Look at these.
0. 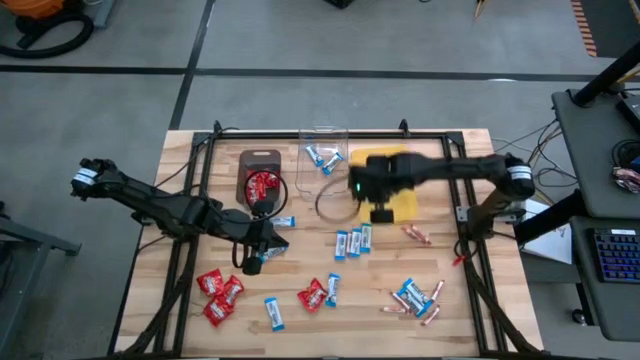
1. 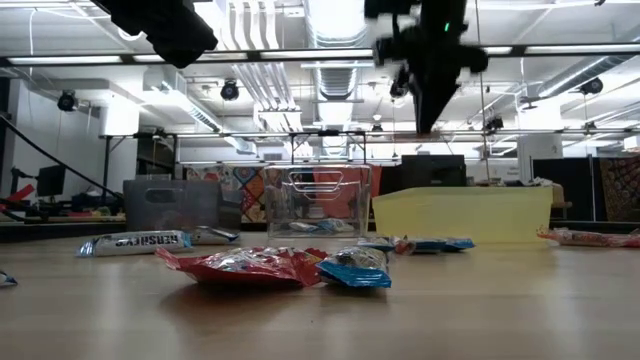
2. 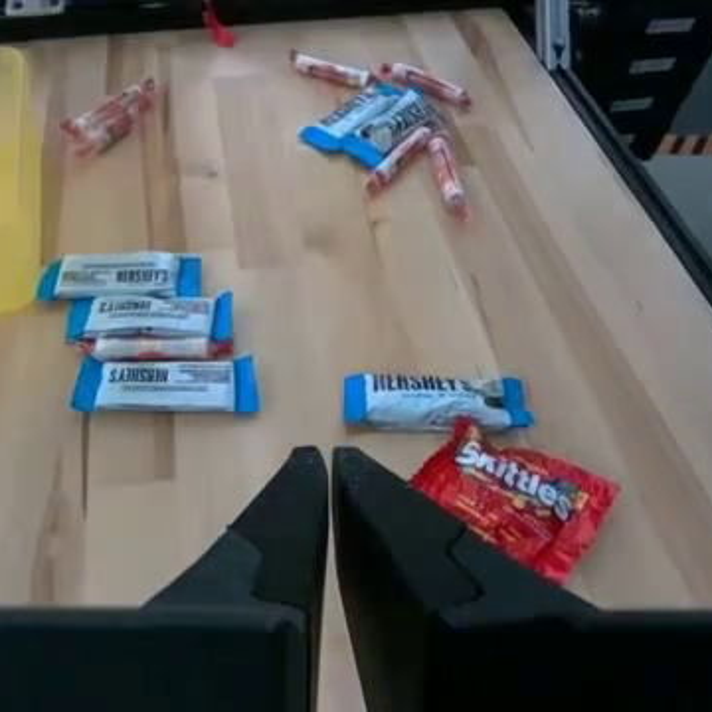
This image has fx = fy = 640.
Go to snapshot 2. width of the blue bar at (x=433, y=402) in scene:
2.8cm
